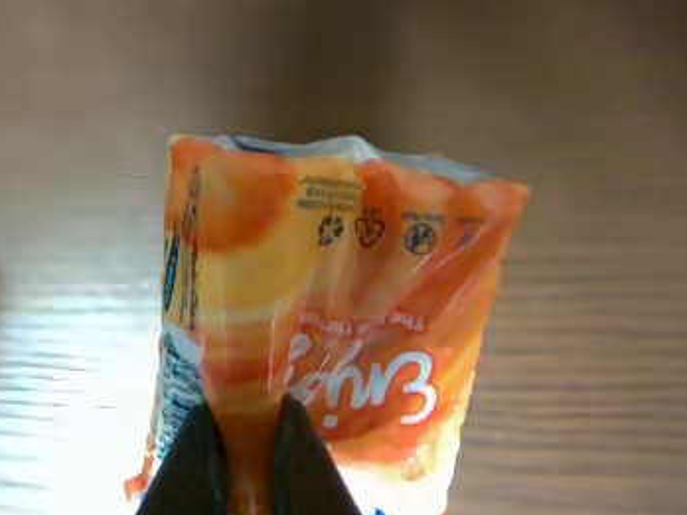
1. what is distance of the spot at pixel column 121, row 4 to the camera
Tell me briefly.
Close to 6.0 inches.
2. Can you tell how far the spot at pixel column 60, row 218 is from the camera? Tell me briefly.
Somewhere near 6.3 inches.
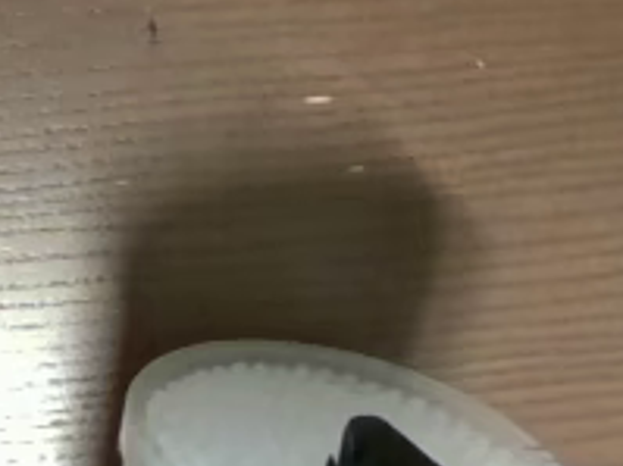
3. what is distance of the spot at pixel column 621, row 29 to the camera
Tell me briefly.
Close to 9.3 inches.
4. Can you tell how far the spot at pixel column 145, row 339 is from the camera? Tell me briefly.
Somewhere near 8.7 inches.
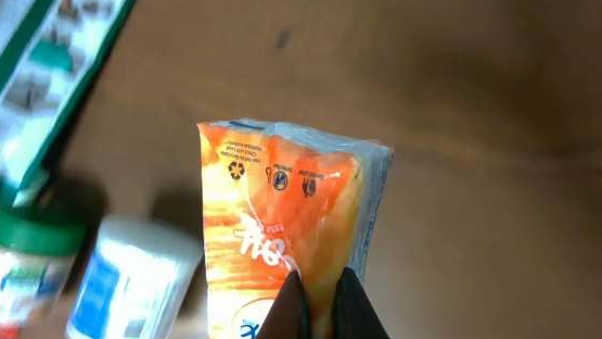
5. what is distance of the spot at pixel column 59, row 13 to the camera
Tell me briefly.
Close to 13.6 inches.
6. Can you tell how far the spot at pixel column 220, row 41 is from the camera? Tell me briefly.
Somewhere near 13.1 inches.
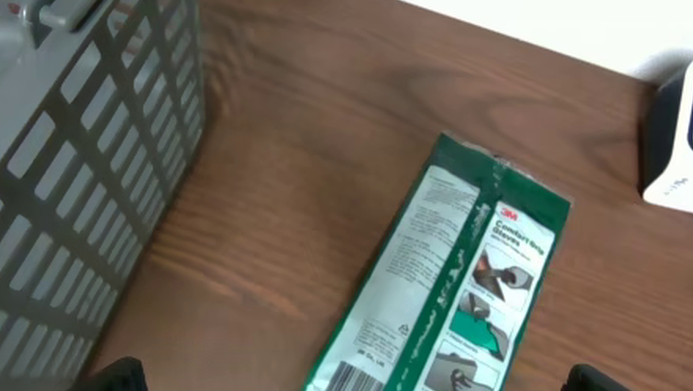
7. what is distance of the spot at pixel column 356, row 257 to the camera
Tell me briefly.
Close to 17.1 inches.
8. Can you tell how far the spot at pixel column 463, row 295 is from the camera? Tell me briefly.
Somewhere near 16.1 inches.
